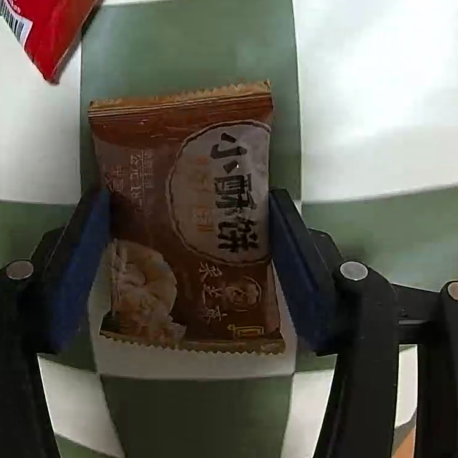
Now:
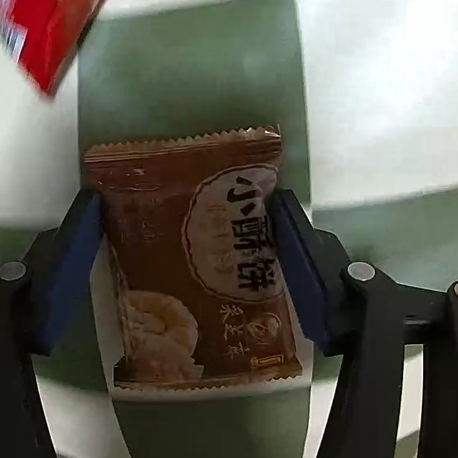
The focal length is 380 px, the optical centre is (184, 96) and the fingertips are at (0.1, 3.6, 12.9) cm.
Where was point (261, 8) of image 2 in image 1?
[259, 4]
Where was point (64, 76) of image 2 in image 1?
[68, 63]
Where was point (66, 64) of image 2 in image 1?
[70, 52]
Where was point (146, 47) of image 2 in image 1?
[147, 38]
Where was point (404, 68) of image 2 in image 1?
[398, 69]
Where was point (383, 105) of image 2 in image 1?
[376, 104]
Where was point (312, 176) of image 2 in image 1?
[303, 171]
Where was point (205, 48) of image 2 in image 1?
[204, 41]
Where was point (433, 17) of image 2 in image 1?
[429, 19]
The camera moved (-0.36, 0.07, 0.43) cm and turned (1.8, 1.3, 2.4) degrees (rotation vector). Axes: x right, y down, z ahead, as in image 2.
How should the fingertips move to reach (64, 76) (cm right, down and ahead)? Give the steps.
In image 1: (68, 63)
Lens distortion: small
With the camera's turn undone = (68, 63) rotated by (-1.8, -1.3, -2.4) degrees = (58, 80)
Parallax in x = 58 - 64 = -6 px, too small to triangulate
Depth ≈ 12.9 cm
Right of the camera = (x - centre x) * depth / focal length = (64 - 184) * 12.9 / 380 = -4.1 cm
Down from the camera = (y - centre y) * depth / focal length = (76 - 96) * 12.9 / 380 = -0.7 cm
From the fingertips = (right, down, depth) - fingertips = (-4.1, -0.7, 12.9) - (0.1, 3.6, 12.9) = (-4.2, -4.3, 0.0) cm
Between the fingers? no
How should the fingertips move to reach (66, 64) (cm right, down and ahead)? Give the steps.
In image 1: (70, 52)
Lens distortion: small
With the camera's turn undone = (70, 52) rotated by (-1.8, -1.3, -2.4) degrees = (59, 69)
Parallax in x = 59 - 66 = -7 px, too small to triangulate
Depth ≈ 12.8 cm
Right of the camera = (x - centre x) * depth / focal length = (66 - 184) * 12.8 / 380 = -4.0 cm
Down from the camera = (y - centre y) * depth / focal length = (64 - 96) * 12.8 / 380 = -1.1 cm
From the fingertips = (right, down, depth) - fingertips = (-4.0, -1.1, 12.8) - (0.1, 3.6, 12.9) = (-4.1, -4.7, -0.1) cm
Between the fingers? no
